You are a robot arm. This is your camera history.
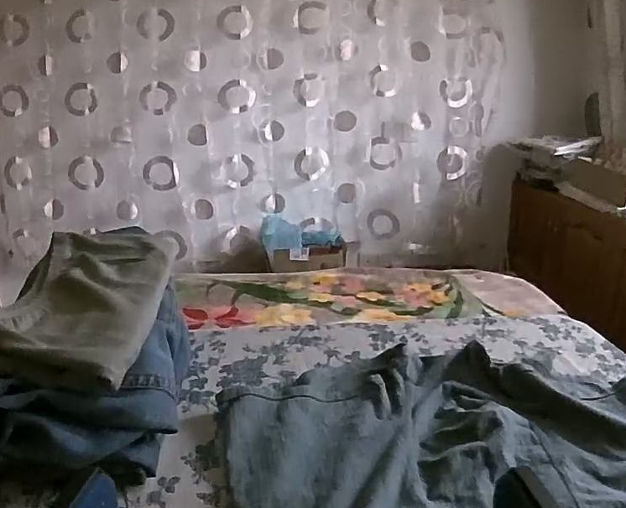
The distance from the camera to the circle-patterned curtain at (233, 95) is 2.04 m.
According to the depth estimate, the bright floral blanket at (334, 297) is 1.42 m from the camera.
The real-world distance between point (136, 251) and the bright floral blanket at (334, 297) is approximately 0.99 m.
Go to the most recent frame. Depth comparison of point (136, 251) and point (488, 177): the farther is point (488, 177).
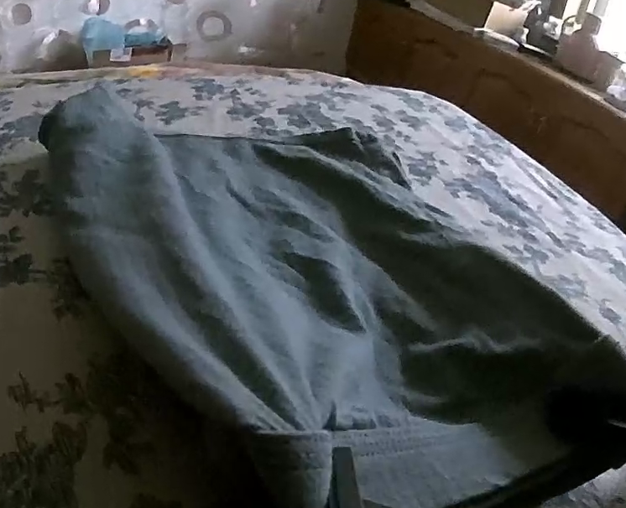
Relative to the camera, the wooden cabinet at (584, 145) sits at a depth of 1.42 m.
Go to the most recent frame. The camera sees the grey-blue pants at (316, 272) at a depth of 0.19 m.
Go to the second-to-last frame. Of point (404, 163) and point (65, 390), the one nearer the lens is point (65, 390).
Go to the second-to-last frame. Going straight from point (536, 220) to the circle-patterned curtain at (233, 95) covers 1.40 m.
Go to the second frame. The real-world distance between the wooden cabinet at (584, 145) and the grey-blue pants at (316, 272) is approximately 1.51 m.
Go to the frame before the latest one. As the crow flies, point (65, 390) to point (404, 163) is 2.07 m.
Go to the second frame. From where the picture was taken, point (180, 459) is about 0.15 m away.
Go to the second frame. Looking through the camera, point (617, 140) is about 1.32 m away.
